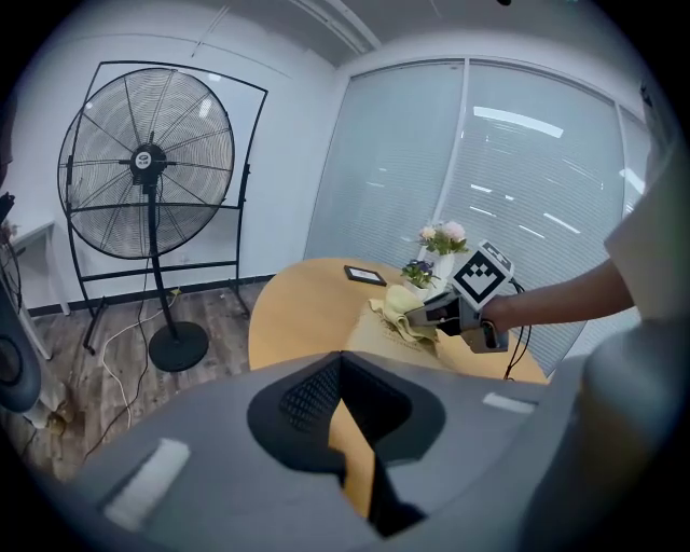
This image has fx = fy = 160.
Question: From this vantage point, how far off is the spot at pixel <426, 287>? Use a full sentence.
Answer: Along the camera's viewing axis, the spot at pixel <426, 287> is 52.0 cm out.

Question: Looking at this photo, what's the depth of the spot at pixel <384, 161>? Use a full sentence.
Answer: In this image, the depth of the spot at pixel <384, 161> is roughly 102.1 cm.

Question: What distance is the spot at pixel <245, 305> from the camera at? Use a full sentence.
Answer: Measured from the camera, the spot at pixel <245, 305> is 123.7 cm away.

